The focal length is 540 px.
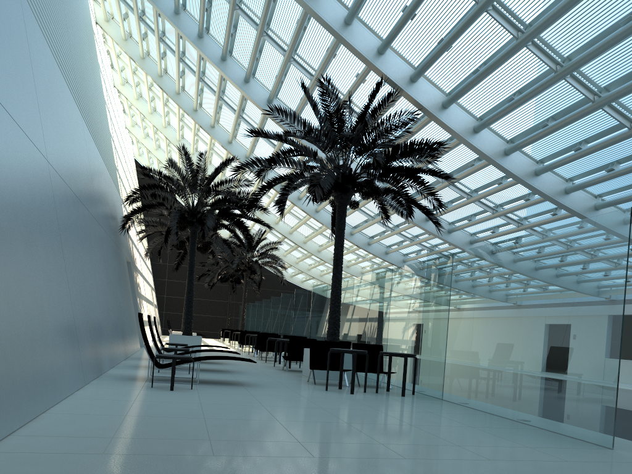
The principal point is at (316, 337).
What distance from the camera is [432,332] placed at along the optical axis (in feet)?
31.4

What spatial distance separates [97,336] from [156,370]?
5.94 ft

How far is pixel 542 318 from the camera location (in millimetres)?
7148

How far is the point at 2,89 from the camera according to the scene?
587 centimetres

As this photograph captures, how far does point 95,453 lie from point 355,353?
237 inches

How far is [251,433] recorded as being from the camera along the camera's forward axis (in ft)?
17.3

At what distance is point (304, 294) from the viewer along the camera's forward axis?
67.6 ft

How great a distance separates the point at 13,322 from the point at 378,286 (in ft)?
27.9

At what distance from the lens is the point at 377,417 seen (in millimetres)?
6937

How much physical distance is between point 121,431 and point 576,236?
18.6 feet

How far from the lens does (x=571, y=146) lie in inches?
482

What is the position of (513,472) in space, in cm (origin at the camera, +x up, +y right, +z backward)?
(-112, 163, -444)

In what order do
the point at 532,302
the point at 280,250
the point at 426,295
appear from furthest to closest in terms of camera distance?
the point at 280,250 → the point at 426,295 → the point at 532,302

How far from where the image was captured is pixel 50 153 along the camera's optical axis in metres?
8.06

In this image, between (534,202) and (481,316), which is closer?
(481,316)

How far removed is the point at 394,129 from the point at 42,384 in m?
9.44

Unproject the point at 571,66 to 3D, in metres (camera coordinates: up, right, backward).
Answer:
(4.83, 4.57, -9.60)

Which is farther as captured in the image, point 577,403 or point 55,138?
point 55,138

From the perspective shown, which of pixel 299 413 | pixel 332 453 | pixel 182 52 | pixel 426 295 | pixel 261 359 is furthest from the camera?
pixel 182 52

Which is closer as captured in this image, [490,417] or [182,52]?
[490,417]

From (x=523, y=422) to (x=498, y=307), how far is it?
1803mm

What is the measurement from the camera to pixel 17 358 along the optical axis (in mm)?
4950

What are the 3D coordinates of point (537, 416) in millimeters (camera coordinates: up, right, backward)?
(-1043, 2924, -7092)
